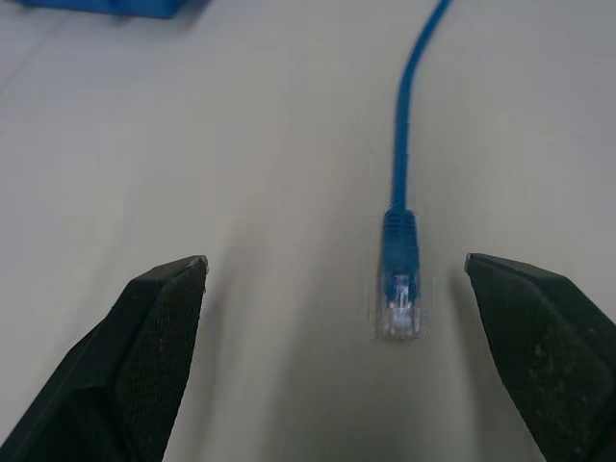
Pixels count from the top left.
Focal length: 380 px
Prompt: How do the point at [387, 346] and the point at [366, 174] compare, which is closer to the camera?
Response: The point at [387, 346].

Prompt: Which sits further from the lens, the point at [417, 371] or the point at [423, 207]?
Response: The point at [423, 207].

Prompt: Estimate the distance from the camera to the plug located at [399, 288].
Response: 107mm.

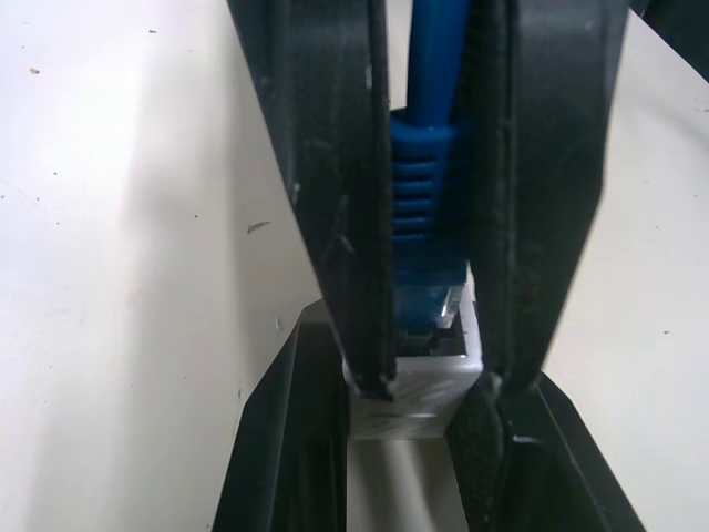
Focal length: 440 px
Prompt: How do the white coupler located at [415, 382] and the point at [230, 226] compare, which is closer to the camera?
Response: The white coupler located at [415, 382].

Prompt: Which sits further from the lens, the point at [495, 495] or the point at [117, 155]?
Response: The point at [117, 155].

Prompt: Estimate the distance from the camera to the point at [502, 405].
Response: 64mm.

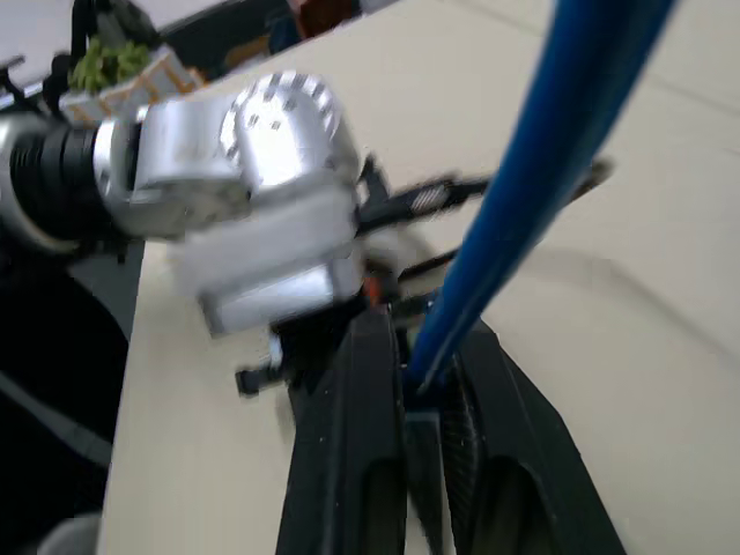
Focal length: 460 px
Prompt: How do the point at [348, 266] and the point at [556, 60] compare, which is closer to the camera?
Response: The point at [556, 60].

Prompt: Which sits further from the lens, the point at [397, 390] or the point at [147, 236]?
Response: The point at [147, 236].

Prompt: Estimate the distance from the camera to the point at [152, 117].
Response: 208mm.

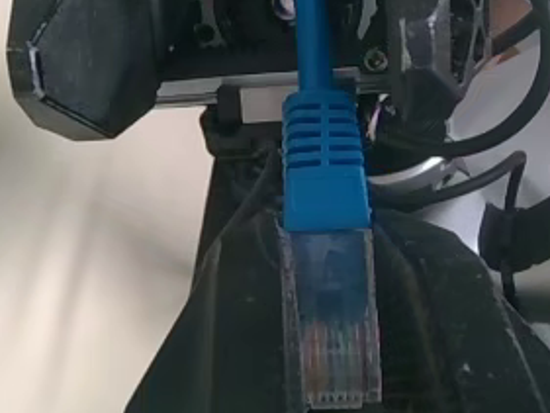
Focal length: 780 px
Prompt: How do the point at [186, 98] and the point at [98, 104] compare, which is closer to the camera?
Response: The point at [98, 104].

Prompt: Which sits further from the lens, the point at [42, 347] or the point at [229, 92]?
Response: The point at [42, 347].

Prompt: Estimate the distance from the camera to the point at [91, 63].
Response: 130mm.

